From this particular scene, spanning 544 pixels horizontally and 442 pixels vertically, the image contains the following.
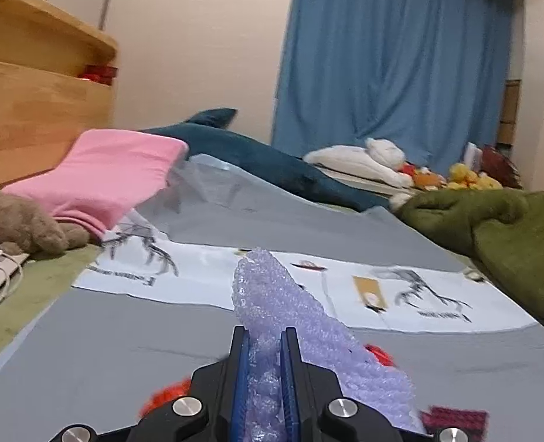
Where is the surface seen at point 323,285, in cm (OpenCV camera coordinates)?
(9.6, 11.9, 65.6)

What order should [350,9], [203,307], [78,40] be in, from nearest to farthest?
1. [203,307]
2. [78,40]
3. [350,9]

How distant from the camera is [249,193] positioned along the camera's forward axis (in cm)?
122.6

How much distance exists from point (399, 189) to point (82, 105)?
1.354 metres

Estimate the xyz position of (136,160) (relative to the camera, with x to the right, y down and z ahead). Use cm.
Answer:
(-41.0, -18.8, 103.7)

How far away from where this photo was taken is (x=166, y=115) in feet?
4.634

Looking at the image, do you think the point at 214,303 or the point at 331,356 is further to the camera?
the point at 214,303

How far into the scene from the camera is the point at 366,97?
2.112 meters

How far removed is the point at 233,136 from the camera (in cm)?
132.2

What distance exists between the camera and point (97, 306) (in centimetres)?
45.8

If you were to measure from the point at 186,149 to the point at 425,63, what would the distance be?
5.688 feet

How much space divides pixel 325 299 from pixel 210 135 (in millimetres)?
872

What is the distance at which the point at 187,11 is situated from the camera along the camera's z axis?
51.84 inches

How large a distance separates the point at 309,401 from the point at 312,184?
1326 millimetres

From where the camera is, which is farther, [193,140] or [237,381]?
[193,140]

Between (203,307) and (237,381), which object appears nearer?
(237,381)

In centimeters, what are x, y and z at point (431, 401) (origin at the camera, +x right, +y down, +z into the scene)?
(20.1, 22.1, 37.7)

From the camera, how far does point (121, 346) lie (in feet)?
1.271

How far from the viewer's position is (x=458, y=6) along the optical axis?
1939mm

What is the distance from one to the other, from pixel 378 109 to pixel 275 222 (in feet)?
4.609

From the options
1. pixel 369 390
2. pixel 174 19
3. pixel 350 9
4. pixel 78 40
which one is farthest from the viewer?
pixel 350 9

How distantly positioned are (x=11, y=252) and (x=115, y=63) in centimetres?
109.9

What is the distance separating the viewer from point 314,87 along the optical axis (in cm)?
206.8
